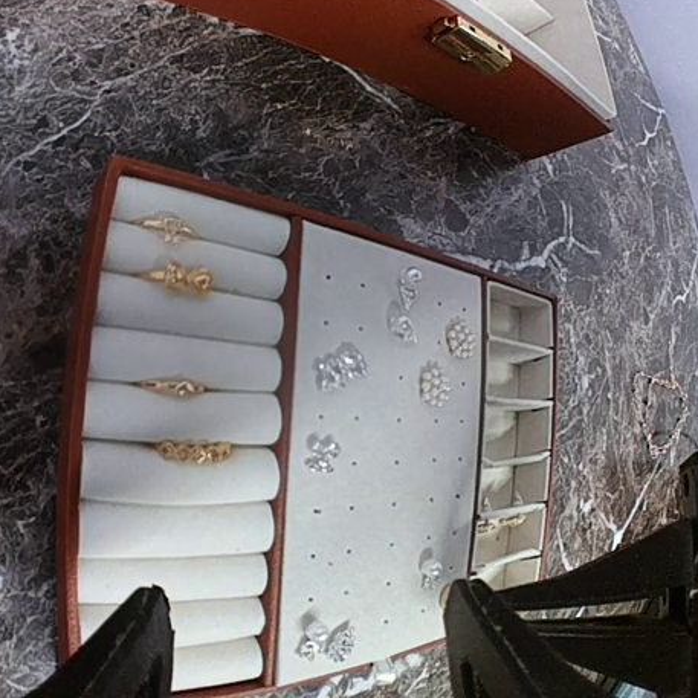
> How much do the fingers need to go left or right to get in line with the cream-lined tray at (333, 492)?
Right: 8 millimetres.
> After a 34 millimetres push forward along its pointing axis, is the end effector still shy of the cream-lined tray at (333, 492)?
1) No 2) Yes
2
